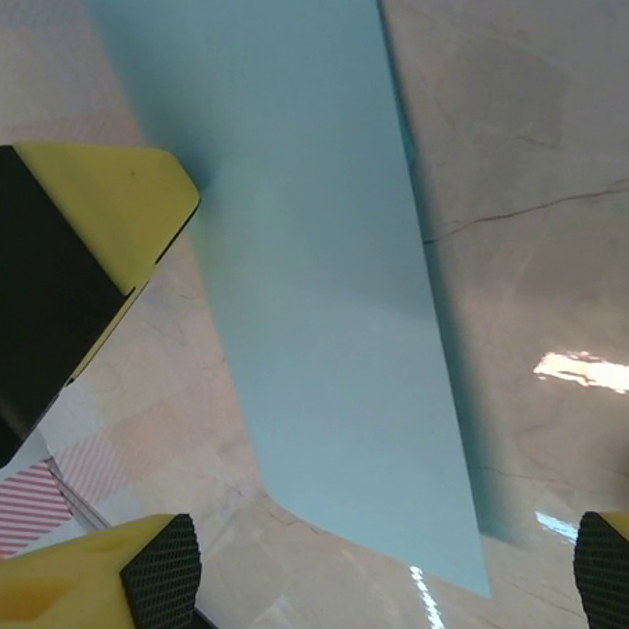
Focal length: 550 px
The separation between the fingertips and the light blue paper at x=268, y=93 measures 9.2 centimetres.
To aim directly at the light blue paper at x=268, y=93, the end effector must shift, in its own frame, up.
